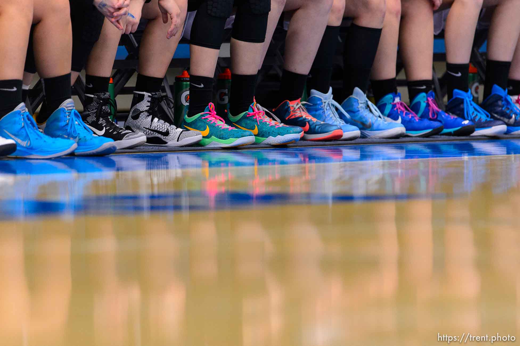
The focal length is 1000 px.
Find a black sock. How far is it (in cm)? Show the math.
Position in the image: (359, 57)
Edges: (346, 97), (365, 27)
Size in the image = √((365 − 346)² + (97 − 27)²) = 73 px
True size ≈ 30.0 cm
Depth = focal length × true size ÷ size in the image = 1000 × 30.0 ÷ 73 = 411.0 cm
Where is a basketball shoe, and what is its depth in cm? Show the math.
Position in the image: (155, 124)
Edges: (132, 103), (189, 145)
Size in the image = √((189 − 132)² + (145 − 103)²) = 71 px
True size ≈ 25.4 cm
Depth = focal length × true size ÷ size in the image = 1000 × 25.4 ÷ 71 = 357.7 cm
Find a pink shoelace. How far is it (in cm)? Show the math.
Position in the image: (261, 116)
Edges: (252, 107), (279, 127)
Size in the image = √((279 − 252)² + (127 − 107)²) = 34 px
True size ≈ 12.7 cm
Depth = focal length × true size ÷ size in the image = 1000 × 12.7 ÷ 34 = 373.5 cm
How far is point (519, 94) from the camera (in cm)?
456.7
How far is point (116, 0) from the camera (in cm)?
317.8
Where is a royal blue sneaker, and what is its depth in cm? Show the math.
Position in the image: (76, 131)
Edges: (51, 114), (111, 153)
Size in the image = √((111 − 51)² + (153 − 114)²) = 72 px
True size ≈ 23.2 cm
Depth = focal length × true size ÷ size in the image = 1000 × 23.2 ÷ 72 = 322.2 cm
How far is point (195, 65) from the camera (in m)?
3.623
